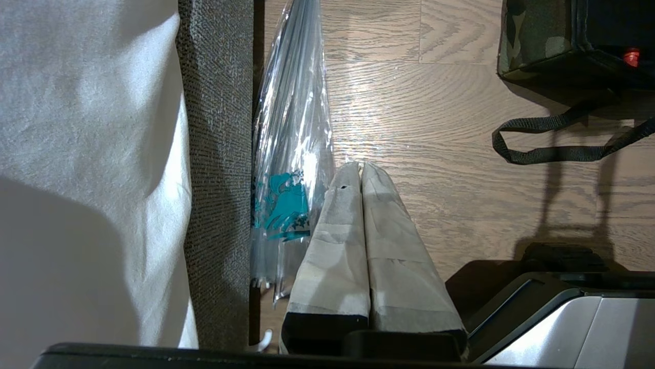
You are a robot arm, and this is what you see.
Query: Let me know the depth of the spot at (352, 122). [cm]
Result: Approximately 57.3 cm.
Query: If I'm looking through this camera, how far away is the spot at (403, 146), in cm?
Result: 57.0 cm or so.
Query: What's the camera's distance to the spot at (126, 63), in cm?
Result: 18.5 cm from the camera.
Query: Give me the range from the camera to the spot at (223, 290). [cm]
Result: 35.4 cm or so.
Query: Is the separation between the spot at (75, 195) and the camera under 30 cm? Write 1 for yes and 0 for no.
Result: 1
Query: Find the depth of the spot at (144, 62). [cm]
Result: I'd estimate 20.0 cm.
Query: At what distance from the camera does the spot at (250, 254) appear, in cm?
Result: Roughly 49.1 cm.
